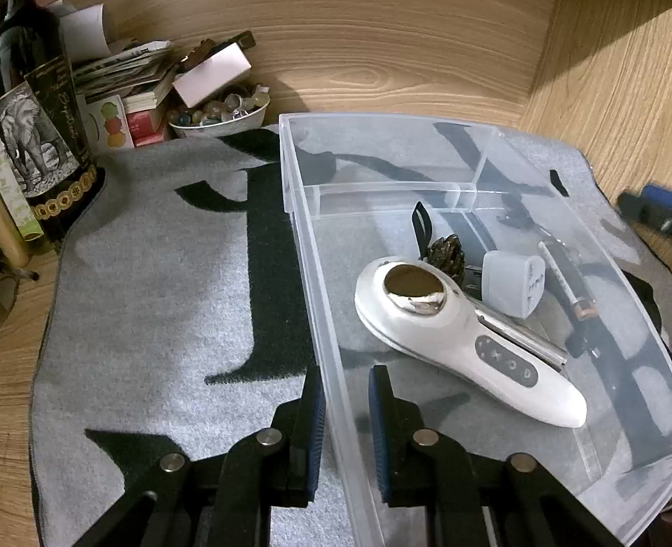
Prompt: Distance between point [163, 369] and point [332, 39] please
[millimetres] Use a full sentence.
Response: The distance from point [163, 369] to point [332, 39] is 370 mm.

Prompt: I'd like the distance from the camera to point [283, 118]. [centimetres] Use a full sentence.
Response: Point [283, 118] appears at a camera distance of 17 cm.

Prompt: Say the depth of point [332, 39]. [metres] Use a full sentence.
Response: In camera coordinates, point [332, 39] has a depth of 0.30 m.

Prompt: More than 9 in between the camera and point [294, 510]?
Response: no

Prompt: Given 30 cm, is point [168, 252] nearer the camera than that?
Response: yes

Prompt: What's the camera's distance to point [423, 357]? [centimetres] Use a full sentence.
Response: Point [423, 357] is at a depth of 14 cm.

